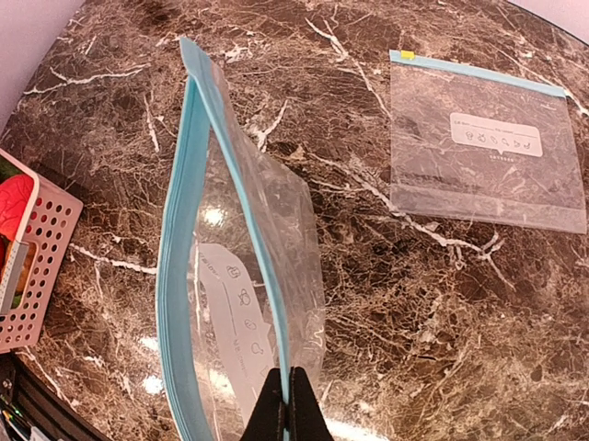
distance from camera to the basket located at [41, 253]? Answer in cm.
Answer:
26.3
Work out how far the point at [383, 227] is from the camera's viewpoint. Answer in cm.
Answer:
26.3
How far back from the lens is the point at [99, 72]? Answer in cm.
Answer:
35.5
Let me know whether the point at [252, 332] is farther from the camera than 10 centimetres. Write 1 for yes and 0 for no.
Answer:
1
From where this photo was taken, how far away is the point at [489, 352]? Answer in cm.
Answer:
22.6
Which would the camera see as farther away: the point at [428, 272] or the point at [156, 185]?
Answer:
point at [156, 185]
